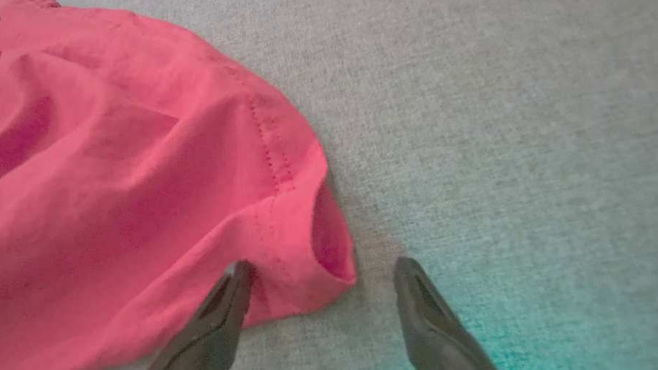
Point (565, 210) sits 9.9 centimeters from the camera.
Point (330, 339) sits 9.4 centimeters from the camera.
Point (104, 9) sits 21.4 centimeters from the camera.
